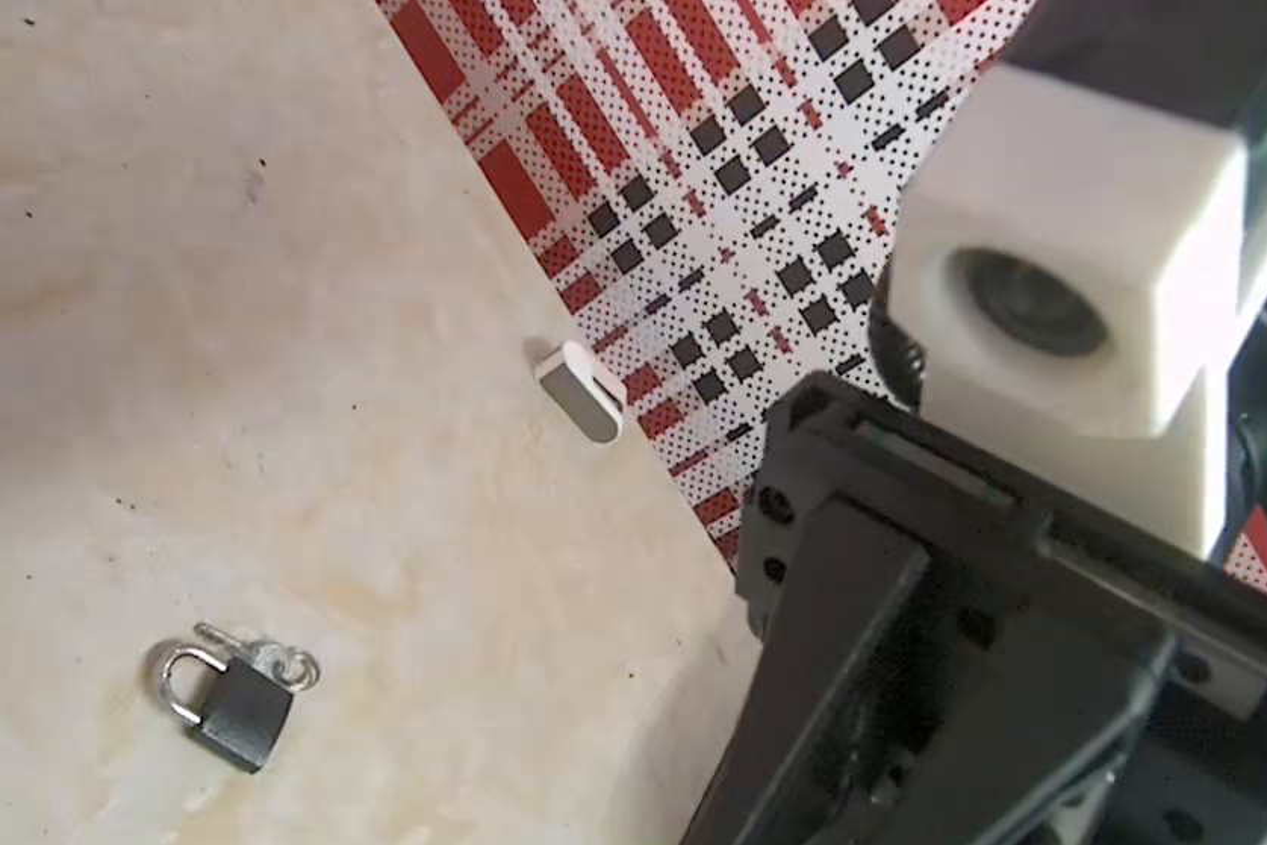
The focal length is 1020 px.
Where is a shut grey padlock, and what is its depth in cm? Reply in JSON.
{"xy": [235, 706], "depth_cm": 38.2}
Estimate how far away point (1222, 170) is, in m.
0.10
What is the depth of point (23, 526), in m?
0.36
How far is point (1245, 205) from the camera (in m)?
0.11
